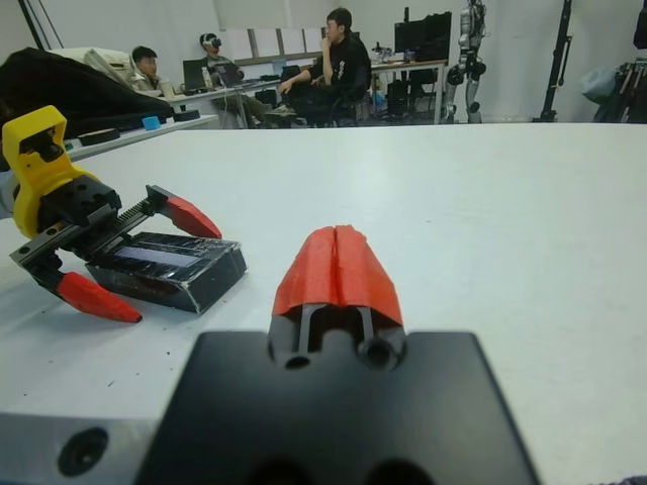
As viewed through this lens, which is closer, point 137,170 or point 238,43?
point 137,170

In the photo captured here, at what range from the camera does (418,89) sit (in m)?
2.924

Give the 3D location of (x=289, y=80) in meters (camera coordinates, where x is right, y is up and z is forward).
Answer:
(-0.345, 1.442, 2.393)

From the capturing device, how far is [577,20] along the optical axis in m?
2.011

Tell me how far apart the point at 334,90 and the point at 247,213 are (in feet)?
7.743

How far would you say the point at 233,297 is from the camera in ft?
0.707

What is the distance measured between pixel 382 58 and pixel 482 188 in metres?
3.133

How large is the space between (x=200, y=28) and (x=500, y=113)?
2.833 meters

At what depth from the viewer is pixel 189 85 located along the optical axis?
2.248 metres

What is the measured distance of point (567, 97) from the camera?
2250 mm

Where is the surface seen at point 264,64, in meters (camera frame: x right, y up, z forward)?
(-0.723, 2.081, 3.166)

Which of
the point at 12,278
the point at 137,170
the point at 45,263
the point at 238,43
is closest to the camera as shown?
the point at 45,263

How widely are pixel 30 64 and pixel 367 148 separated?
1120 mm

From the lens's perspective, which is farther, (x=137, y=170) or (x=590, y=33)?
(x=590, y=33)

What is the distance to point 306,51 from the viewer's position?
3489 millimetres

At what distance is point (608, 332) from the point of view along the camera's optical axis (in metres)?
0.154

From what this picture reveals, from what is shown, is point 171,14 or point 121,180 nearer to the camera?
point 121,180

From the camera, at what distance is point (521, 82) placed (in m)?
2.393

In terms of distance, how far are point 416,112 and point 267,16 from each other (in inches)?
73.10

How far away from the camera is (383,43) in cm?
294.7

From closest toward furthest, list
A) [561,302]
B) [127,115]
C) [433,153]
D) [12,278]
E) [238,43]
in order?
[561,302], [12,278], [433,153], [127,115], [238,43]

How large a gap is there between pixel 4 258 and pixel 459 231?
473mm

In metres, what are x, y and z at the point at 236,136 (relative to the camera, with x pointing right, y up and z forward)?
(-0.253, 0.325, 0.785)
